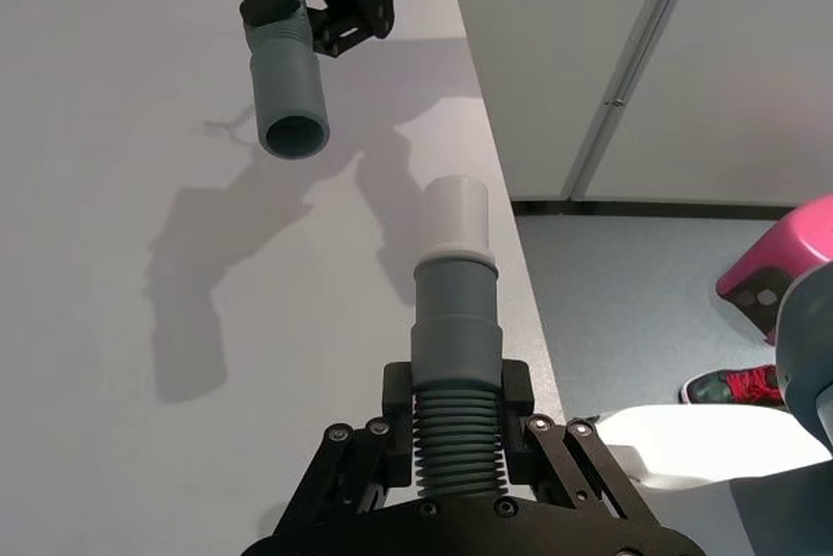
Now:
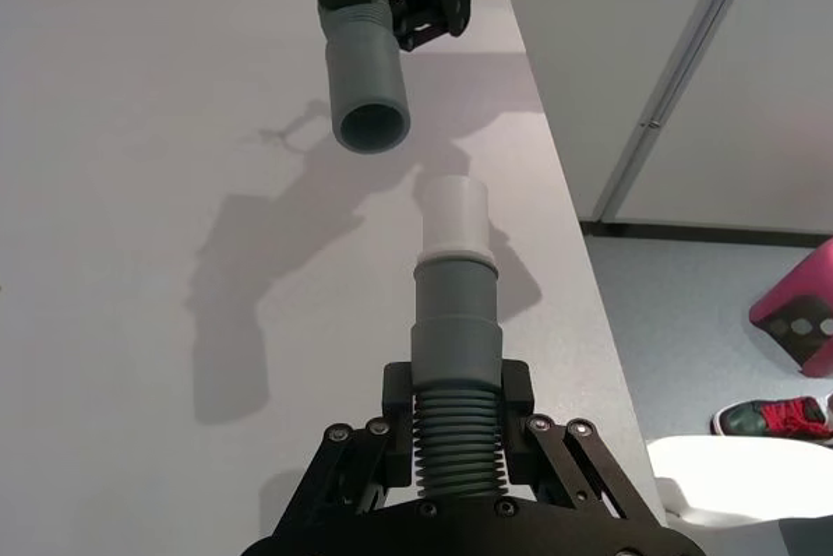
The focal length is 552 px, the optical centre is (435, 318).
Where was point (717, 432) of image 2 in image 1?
[685, 401]
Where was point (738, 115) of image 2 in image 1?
[700, 91]
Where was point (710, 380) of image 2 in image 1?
[679, 352]
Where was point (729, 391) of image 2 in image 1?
[696, 362]
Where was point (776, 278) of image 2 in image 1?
[743, 251]
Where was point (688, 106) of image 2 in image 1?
[650, 84]
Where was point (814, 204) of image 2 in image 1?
[777, 177]
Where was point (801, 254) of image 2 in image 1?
[765, 227]
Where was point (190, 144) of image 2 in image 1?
[134, 138]
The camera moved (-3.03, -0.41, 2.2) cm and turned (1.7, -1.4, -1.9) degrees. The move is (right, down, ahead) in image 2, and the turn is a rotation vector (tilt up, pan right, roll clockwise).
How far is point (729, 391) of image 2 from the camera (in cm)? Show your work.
In image 1: (696, 362)
Lens distortion: small
Without the rotation = (696, 362) rotated by (-1.7, 1.4, 1.9) degrees = (712, 388)
Shift in x = 712 - 729 = -17 px
Pixels from centre = 712 - 435 = 277 px
Depth = (focal length * move right - pixels from centre * move ahead) / shift = (552 * (-3.03) - 277 * 2.2) / (-17) = (-1672.56 - 609.4) / (-17) = -2281.96 / (-17) = 134.2 cm
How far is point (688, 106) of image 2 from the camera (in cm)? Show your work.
In image 1: (650, 84)
Lens distortion: small
Without the rotation = (650, 84) rotated by (-1.7, 1.4, 1.9) degrees = (670, 108)
Shift in x = 670 - 688 = -18 px
Pixels from centre = 670 - 435 = 235 px
Depth = (focal length * move right - pixels from centre * move ahead) / shift = (552 * (-3.03) - 235 * 2.2) / (-18) = (-1672.56 - 517) / (-18) = -2189.56 / (-18) = 121.6 cm
